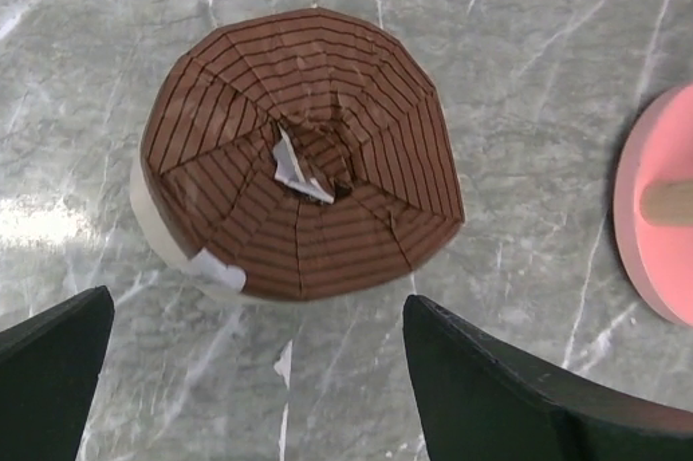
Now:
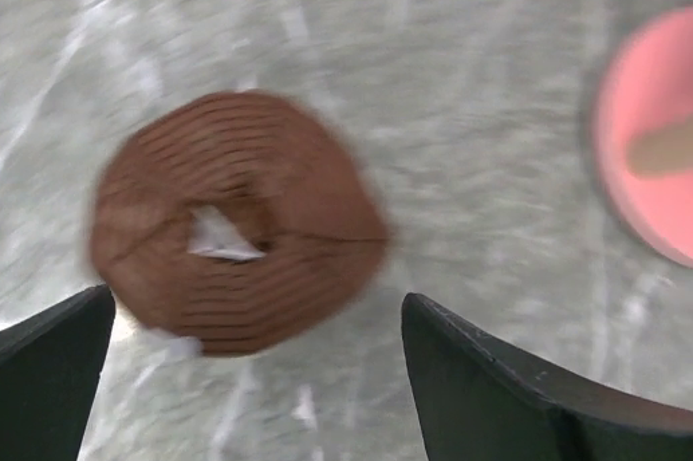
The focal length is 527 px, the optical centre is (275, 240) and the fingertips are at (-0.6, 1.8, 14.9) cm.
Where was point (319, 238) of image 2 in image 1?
[393, 198]
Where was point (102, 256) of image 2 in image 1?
[172, 154]
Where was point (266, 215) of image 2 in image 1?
[347, 158]
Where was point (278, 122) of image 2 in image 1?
[378, 63]
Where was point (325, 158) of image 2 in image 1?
[416, 116]
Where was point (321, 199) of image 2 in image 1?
[405, 157]
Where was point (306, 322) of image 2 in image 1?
[353, 284]
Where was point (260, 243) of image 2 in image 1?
[335, 187]
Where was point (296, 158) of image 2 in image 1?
[388, 108]
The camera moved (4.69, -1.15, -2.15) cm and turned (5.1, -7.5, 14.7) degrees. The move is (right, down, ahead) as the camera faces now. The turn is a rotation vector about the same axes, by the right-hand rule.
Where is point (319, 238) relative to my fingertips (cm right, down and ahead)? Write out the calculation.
In image 1: (393, 198)
Lens distortion: small
Corrected for the turn = (393, 198) rotated by (-5.1, 7.5, -14.7) degrees = (457, 205)
Parallax in x = 457 - 319 = 138 px
Pixels from centre = 457 - 275 = 182 px
Depth = (focal length × move right - pixels from centre × move ahead) / parallax = (527 × 4.69 - 182 × (-2.15)) / 138 = (2471.63 - (-391.3)) / 138 = 2862.93 / 138 = 20.7 cm
Right of the camera = (x - centre x) × depth / focal length = (319 - 275) × 20.7 / 527 = 1.7 cm
Down from the camera = (y - centre y) × depth / focal length = (238 - 240) × 20.7 / 527 = -0.1 cm
Offset = (right, down, depth) - fingertips = (1.7, -0.1, 20.7) - (-0.6, 1.8, 14.9) = (2.3, -1.9, 5.8) cm
If I closed now, would that point be between the fingertips? no
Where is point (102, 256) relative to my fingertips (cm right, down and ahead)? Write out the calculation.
In image 1: (172, 154)
Lens distortion: small
Corrected for the turn = (172, 154) rotated by (-5.1, 7.5, -14.7) degrees = (230, 222)
Parallax in x = 230 - 102 = 128 px
Pixels from centre = 230 - 275 = -45 px
Depth = (focal length × move right - pixels from centre × move ahead) / parallax = (527 × 4.69 - (-45) × (-2.15)) / 128 = (2471.63 - 96.75) / 128 = 2374.88 / 128 = 18.6 cm
Right of the camera = (x - centre x) × depth / focal length = (102 - 275) × 18.6 / 527 = -6.1 cm
Down from the camera = (y - centre y) × depth / focal length = (256 - 240) × 18.6 / 527 = 0.6 cm
Offset = (right, down, depth) - fingertips = (-6.1, 0.6, 18.6) - (-0.6, 1.8, 14.9) = (-5.5, -1.2, 3.7) cm
If I closed now, would that point be between the fingertips? no
